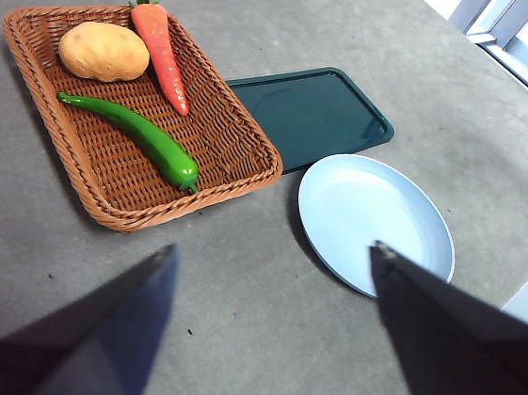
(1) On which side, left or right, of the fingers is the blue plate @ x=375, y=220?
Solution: Right.
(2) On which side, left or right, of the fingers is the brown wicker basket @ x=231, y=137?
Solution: Left.
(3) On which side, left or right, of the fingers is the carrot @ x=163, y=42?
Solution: Left.
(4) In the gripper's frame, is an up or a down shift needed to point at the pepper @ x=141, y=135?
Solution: Down.
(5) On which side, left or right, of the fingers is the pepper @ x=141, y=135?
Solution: Left.
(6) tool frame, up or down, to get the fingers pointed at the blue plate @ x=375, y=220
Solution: Down.
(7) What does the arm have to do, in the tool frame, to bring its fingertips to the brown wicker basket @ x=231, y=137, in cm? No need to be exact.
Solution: Left by 5 centimeters / down by 6 centimeters / forward by 33 centimeters.
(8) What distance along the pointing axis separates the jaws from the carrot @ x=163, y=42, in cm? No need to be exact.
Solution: Approximately 40 centimeters.
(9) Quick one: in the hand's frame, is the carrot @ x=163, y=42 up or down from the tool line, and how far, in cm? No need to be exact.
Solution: Up by 4 centimeters.
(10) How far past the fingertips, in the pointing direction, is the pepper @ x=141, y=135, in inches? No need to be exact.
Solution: Approximately 12 inches.
